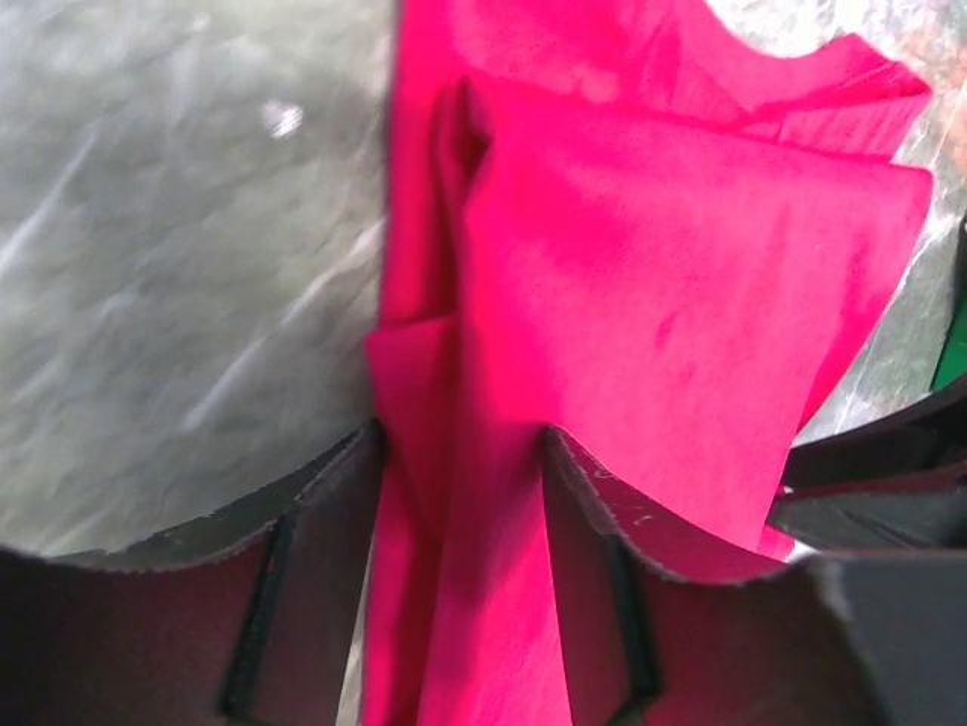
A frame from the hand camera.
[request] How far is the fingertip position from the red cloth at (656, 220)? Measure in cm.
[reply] That's about 8 cm.
